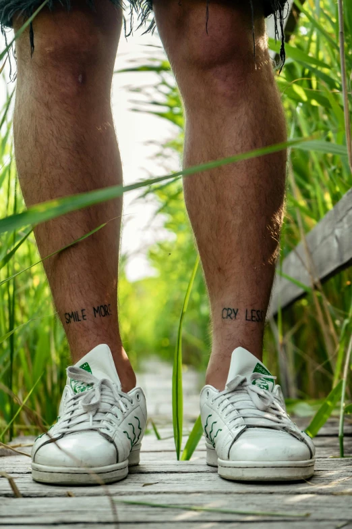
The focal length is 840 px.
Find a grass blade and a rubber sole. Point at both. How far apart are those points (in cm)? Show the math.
Grass blade: at (179, 371), depth ≈ 112.2 cm
Rubber sole: at (260, 469), depth ≈ 92.3 cm
Gap across the image ≈ 12.2 cm
Depth gap = 112.2 - 92.3 = 19.9 cm
Straight-line distance = √(gap across the image² + depth gap²) = √(12.2² + 19.9²) = 23.3 cm
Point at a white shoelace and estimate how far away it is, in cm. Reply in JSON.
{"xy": [253, 403], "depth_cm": 99.9}
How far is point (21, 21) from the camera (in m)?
1.052
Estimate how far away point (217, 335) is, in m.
1.064
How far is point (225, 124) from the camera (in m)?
1.063
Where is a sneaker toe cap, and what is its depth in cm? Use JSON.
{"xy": [77, 451], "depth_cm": 93.7}
